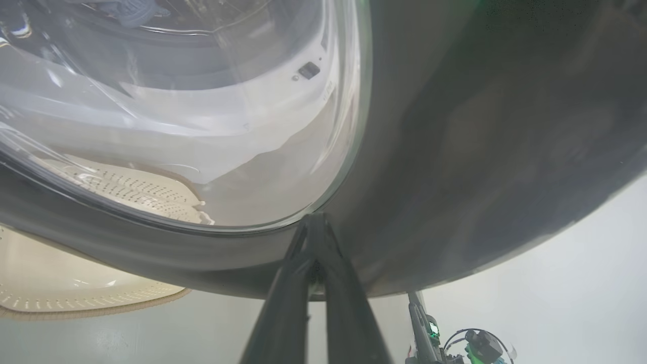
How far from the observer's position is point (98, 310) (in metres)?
0.390

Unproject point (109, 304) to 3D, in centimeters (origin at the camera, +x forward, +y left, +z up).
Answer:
(40.3, 36.9, -22.1)

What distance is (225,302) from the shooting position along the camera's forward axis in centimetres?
56.3

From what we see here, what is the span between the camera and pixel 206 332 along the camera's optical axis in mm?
510

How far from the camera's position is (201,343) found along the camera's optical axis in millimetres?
494

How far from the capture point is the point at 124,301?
0.418m

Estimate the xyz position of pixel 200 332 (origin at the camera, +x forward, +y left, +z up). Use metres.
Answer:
(0.500, 0.257, -0.326)

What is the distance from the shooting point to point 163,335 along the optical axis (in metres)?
0.452

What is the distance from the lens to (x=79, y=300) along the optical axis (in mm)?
375

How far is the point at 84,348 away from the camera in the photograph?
36.3 centimetres

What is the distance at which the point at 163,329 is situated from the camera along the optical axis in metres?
0.454
